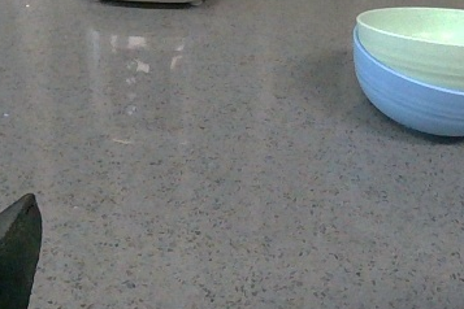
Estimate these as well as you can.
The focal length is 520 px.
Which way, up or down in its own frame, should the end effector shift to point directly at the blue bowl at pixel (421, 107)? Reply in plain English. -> In the gripper's own frame, the vertical direction toward the blue bowl at pixel (421, 107) is down.
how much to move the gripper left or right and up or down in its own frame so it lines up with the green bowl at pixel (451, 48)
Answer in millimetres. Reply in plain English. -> Aligning the claw with the green bowl at pixel (451, 48) in gripper coordinates takes 141 mm right and 57 mm down.
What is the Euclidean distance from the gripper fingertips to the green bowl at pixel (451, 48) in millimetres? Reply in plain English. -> Right now, the green bowl at pixel (451, 48) is 259 mm from the gripper tips.
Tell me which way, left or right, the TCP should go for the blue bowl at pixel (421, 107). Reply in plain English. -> To line up with the blue bowl at pixel (421, 107), the gripper must shift right.
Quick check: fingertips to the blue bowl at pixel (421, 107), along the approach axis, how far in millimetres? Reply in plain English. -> The blue bowl at pixel (421, 107) lies ahead of the gripper tips, along the gripper axis, by 217 mm.
